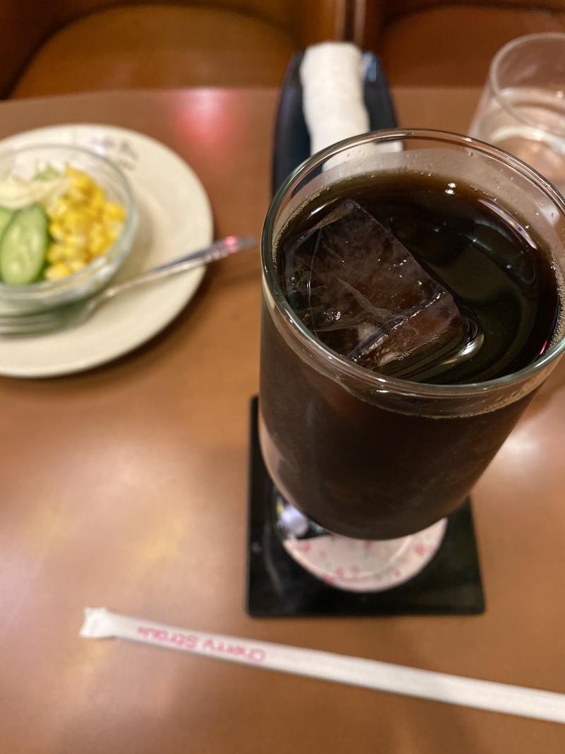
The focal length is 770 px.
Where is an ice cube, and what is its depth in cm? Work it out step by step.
Position in the image: (369, 293)
Edge pixels: (300, 237), (446, 353)
Size in the image = √((446 − 300)² + (353 − 237)²) = 186 px
Physical size ≈ 4.8 cm
Distance = focal length × physical size ÷ size in the image = 770 × 4.8 ÷ 186 = 19.9 cm
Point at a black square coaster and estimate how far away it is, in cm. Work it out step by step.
Position in the image: (325, 598)
Edge pixels: (248, 547), (483, 596)
Size in the image = √((483 − 248)² + (596 − 547)²) = 240 px
Physical size ≈ 8.3 cm
Distance = focal length × physical size ÷ size in the image = 770 × 8.3 ÷ 240 = 26.6 cm
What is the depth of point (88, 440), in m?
0.296
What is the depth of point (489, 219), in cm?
22.4
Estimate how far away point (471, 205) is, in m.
0.226
